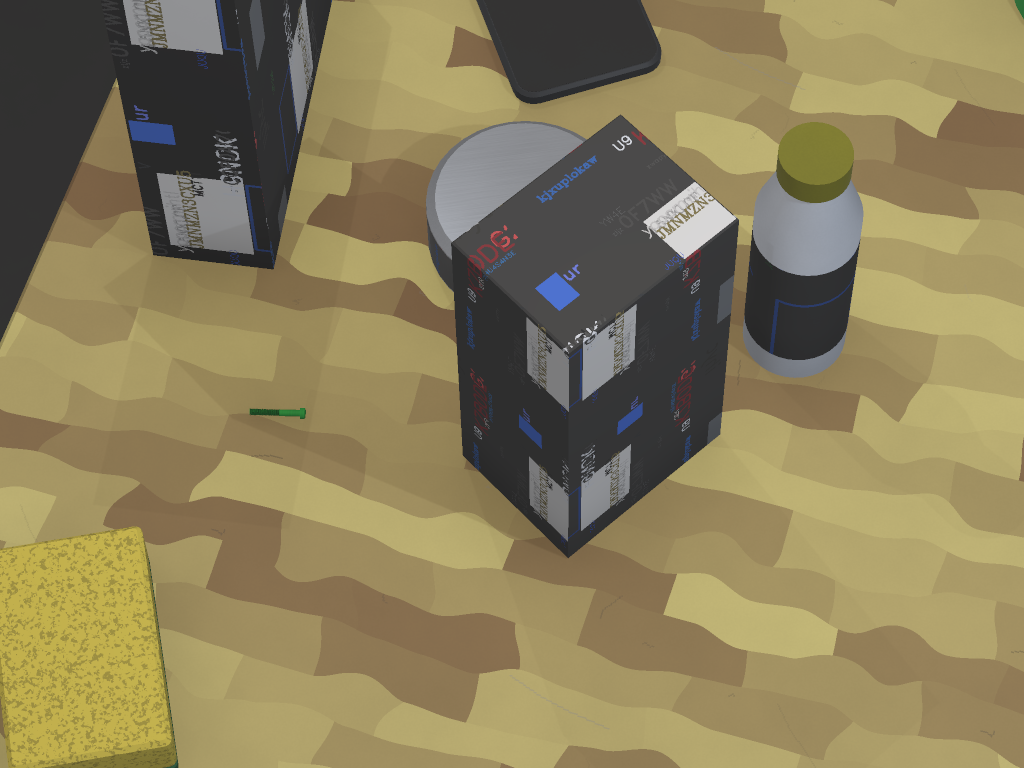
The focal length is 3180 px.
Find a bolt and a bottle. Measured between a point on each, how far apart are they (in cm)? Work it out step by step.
Bolt: pixel (279, 412), depth ≈ 135.5 cm
Bottle: pixel (803, 254), depth ≈ 128.0 cm
Offset across the image ≈ 22.6 cm
Depth offset = 135.5 - 128.0 = 7.5 cm
Total distance = sqrt(offset across the image^2 + depth offset^2) = sqrt(22.6^2 + 7.5^2) = 23.8 cm
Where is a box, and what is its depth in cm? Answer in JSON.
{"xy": [593, 333], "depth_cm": 118.1}
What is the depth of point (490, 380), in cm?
126.2
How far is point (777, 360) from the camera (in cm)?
135.5
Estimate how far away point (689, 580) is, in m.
1.32
